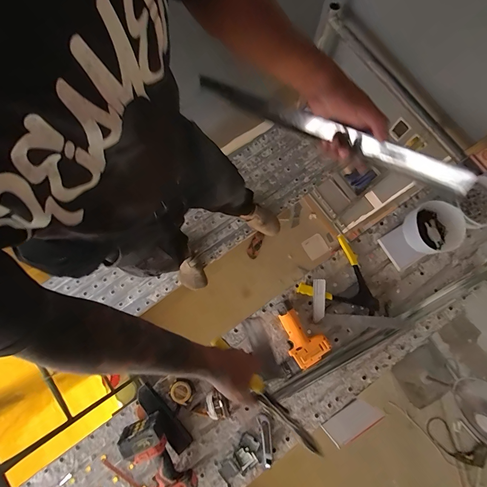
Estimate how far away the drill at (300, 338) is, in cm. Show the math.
Opposite edges: (278, 307), (324, 356)
Physical size across the line of sight ≈ 20.3 cm
Size in the image = √((324 - 278)² + (356 - 307)²) = 67 px
Focal length ≈ 300 px
Depth = focal length × physical size / size in the image = 300 × 20.3 / 67 = 90.9 cm
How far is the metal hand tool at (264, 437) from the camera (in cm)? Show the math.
Opposite edges: (263, 413), (269, 468)
Physical size across the line of sight ≈ 16.2 cm
Size in the image = √((269 - 263)² + (468 - 413)²) = 55 px
Depth = focal length × physical size / size in the image = 300 × 16.2 / 55 = 88.4 cm
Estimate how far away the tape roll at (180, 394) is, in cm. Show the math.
Opposite edges: (181, 380), (181, 405)
Physical size across the line of sight ≈ 7.5 cm
Size in the image = 405 - 380 = 25 px
Depth = focal length × physical size / size in the image = 300 × 7.5 / 25 = 90.0 cm
